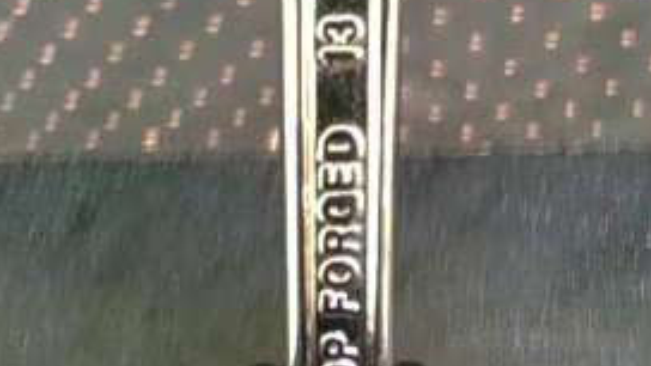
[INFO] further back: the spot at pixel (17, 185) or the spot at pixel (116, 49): The spot at pixel (17, 185).
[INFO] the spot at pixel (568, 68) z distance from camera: 278 mm.
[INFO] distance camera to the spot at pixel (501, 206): 312 mm.
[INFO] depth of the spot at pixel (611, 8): 253 mm.
